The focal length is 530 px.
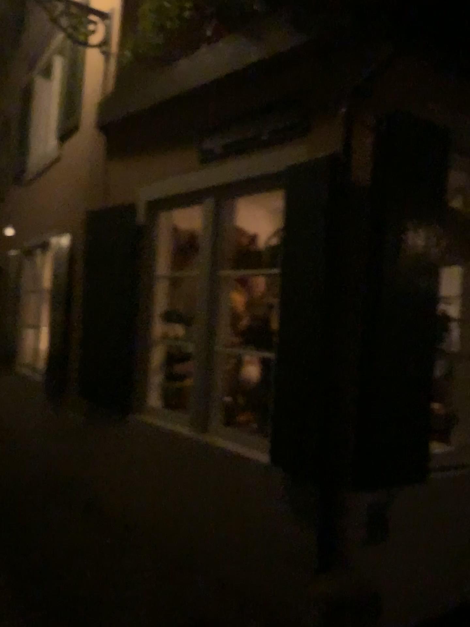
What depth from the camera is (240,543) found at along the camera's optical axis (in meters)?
2.93

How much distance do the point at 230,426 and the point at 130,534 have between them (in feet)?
3.47

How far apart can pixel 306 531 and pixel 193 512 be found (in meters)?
0.89

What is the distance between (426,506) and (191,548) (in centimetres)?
142

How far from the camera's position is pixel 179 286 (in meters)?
4.20

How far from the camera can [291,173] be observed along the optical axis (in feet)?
9.07

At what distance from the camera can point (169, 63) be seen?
3551 mm

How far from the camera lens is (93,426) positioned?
14.2ft

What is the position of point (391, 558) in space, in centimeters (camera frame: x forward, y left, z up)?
(252, -75, -119)

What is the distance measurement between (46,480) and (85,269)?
1.92 meters

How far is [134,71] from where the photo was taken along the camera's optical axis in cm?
401

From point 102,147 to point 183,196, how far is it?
1312 mm

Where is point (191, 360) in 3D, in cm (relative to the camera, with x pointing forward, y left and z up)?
(351, 28, -35)

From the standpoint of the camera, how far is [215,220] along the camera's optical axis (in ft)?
11.0

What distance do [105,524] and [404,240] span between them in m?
2.82

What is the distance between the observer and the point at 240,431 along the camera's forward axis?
3.17 m

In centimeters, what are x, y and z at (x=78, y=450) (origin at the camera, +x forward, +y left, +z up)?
(447, 131, -121)

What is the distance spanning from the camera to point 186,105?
351 cm
